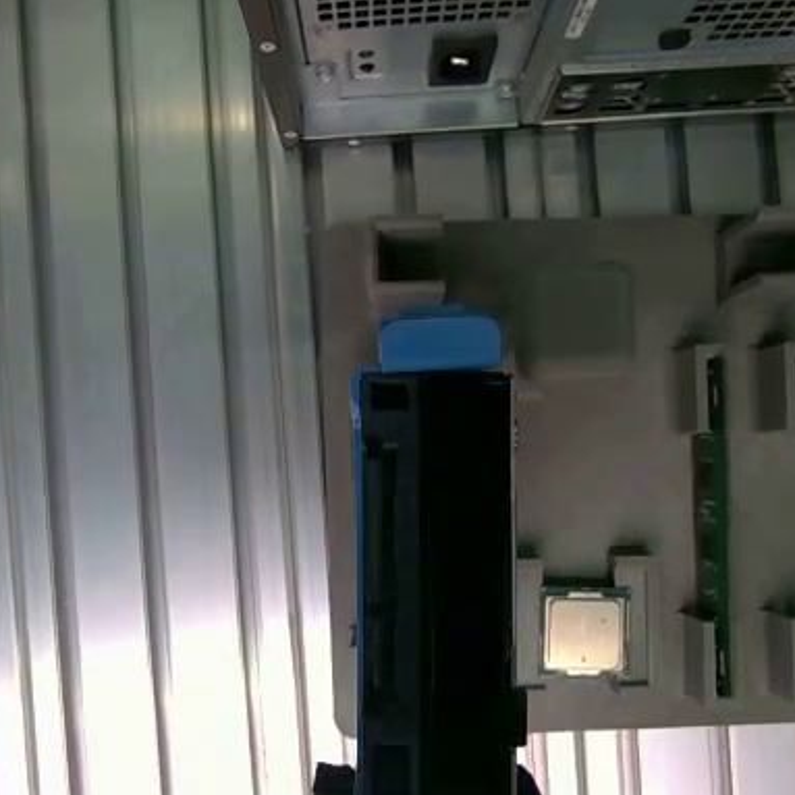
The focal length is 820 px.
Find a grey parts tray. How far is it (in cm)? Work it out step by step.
Location: (661, 360)
Edges: (570, 221), (581, 727)
Apparent span = √((581 − 570)² + (727 − 221)²) = 506 px
Real span ≈ 21.5 cm
Distance = focal length × real span ÷ apparent span = 820 × 21.5 ÷ 506 = 34.8 cm
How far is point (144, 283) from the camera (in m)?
0.353
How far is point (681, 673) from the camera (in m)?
0.344
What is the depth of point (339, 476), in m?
0.350
